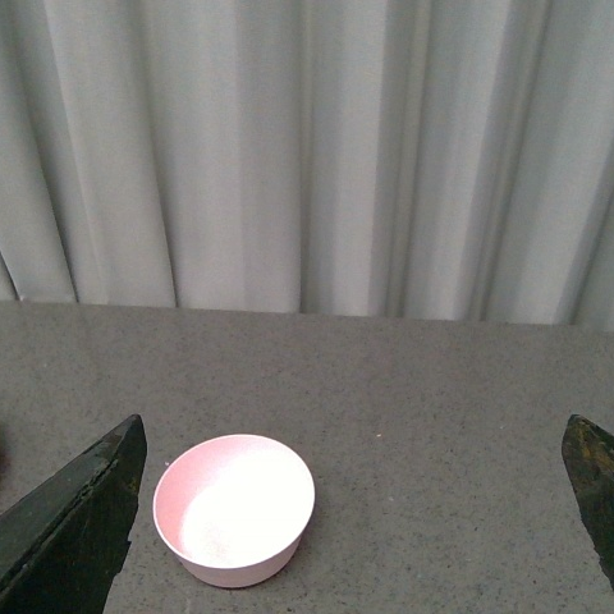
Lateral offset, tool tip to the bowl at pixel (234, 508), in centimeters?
6.6 cm left
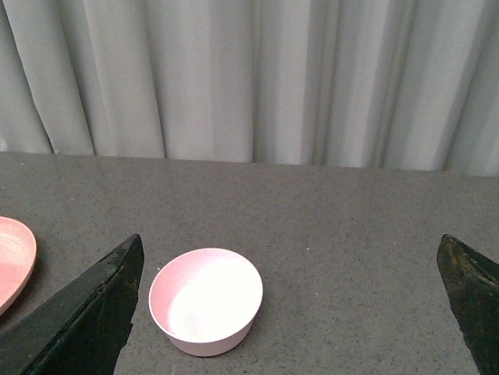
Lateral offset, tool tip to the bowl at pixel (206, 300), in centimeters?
6.6 cm left
